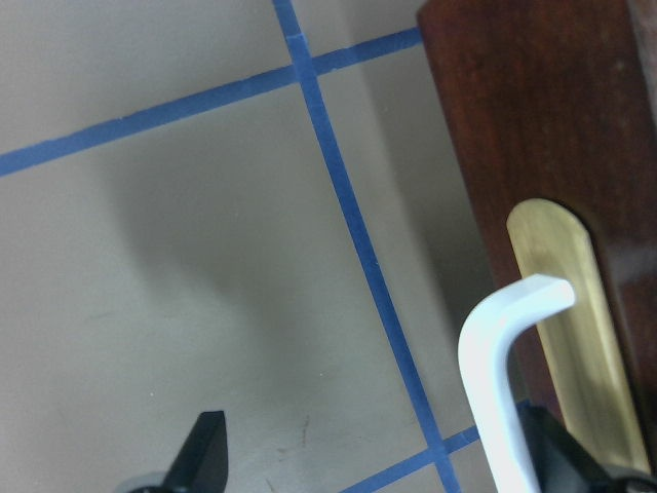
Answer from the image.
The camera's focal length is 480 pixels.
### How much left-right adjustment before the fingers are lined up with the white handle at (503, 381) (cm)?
About 3.8 centimetres to the right.

